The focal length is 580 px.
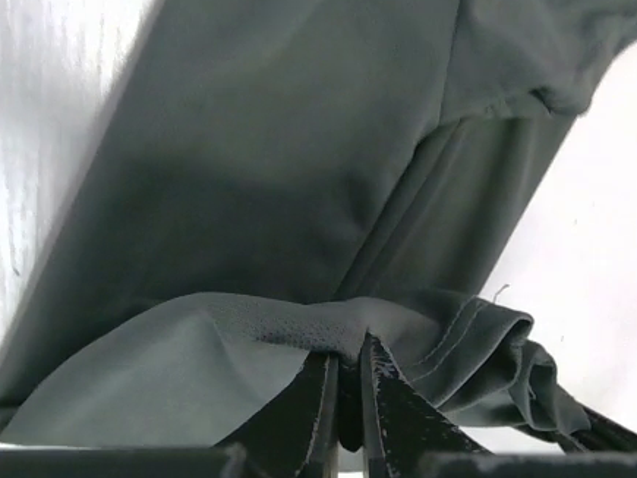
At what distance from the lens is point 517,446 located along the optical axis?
0.396 meters

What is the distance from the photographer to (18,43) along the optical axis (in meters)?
0.172

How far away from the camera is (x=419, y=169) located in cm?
25.0

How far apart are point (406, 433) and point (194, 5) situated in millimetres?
154

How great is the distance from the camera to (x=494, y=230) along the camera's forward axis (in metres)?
0.292

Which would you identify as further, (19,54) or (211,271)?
(211,271)

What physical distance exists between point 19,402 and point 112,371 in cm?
4.4

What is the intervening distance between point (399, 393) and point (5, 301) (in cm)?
15.8

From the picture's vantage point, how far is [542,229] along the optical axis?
0.333 m

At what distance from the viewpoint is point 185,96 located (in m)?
0.191

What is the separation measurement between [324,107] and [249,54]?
3.5 centimetres

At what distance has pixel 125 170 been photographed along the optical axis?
0.632 feet

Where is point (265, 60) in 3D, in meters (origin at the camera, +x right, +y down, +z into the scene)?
(-0.018, -0.059, 0.199)

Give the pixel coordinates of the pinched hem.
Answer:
[325, 323]

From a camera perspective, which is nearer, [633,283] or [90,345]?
[90,345]

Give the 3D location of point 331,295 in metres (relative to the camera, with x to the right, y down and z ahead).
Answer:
(0.005, 0.026, 0.256)

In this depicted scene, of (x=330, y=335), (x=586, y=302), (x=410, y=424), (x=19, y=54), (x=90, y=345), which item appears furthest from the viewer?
(x=586, y=302)

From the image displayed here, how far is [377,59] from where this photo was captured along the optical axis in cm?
21.8
